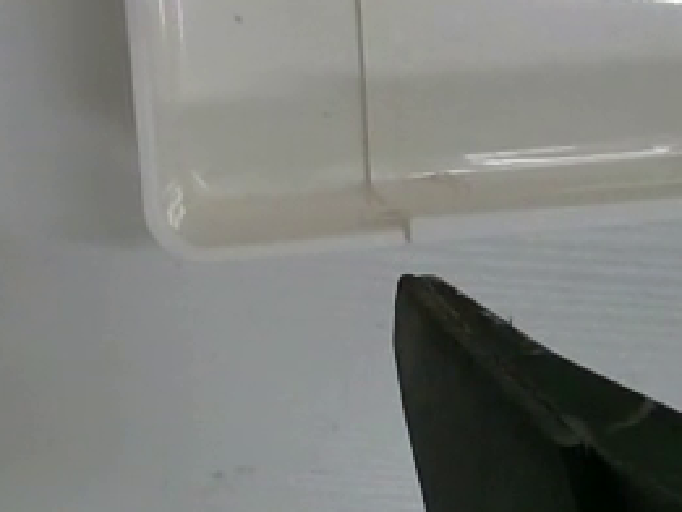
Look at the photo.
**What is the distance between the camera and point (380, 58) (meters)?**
Close to 0.319 meters.

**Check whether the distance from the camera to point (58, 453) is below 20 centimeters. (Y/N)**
N

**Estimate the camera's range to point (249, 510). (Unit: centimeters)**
About 34.3 centimeters from the camera.

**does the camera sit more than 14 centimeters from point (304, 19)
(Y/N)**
Y

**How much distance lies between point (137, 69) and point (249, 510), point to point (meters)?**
Close to 0.152 meters.

